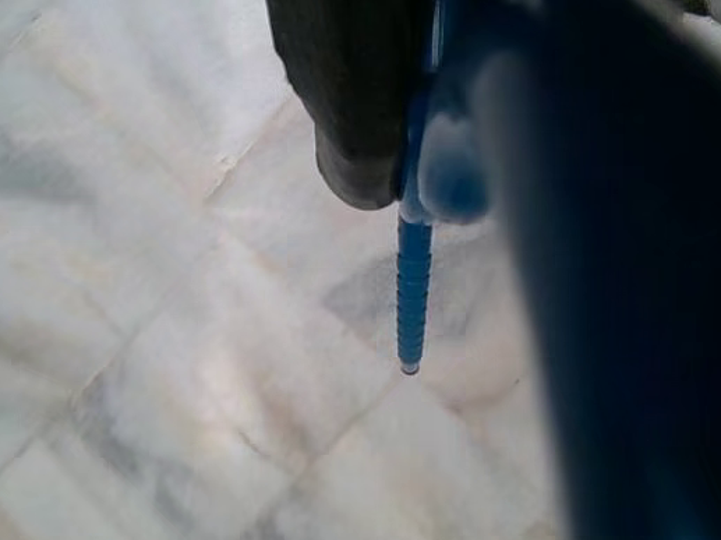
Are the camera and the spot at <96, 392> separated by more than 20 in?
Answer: yep
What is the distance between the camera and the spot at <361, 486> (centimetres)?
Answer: 71.9
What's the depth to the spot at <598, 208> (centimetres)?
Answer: 8.6
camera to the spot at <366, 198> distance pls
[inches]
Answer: 3.8
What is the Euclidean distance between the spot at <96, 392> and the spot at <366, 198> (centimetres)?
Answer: 71.9
